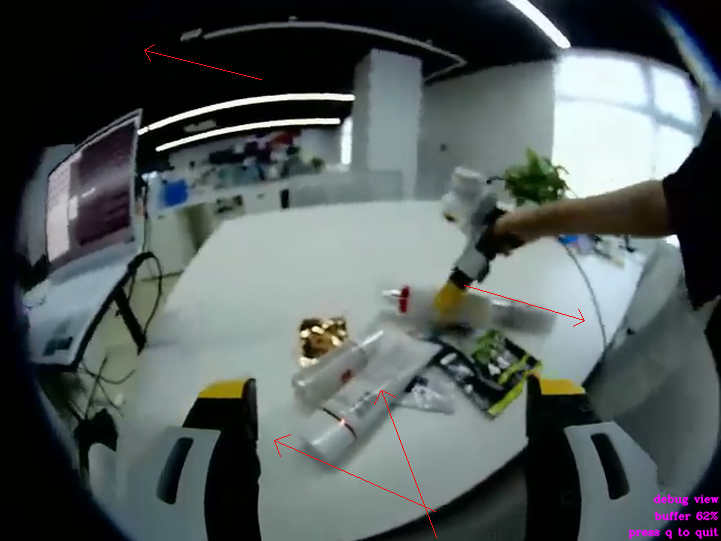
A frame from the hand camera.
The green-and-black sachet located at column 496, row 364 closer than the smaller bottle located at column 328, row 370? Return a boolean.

False

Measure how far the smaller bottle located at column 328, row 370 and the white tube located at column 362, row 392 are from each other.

4.4 cm

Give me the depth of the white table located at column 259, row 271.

46.0 cm

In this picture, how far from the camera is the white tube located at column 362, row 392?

19.8 cm

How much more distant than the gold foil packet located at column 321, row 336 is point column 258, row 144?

360.5 cm

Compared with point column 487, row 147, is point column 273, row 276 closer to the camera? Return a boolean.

True

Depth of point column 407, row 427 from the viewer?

19.3 cm

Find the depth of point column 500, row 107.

197.5 cm

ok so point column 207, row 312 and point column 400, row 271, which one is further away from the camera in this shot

Point column 400, row 271

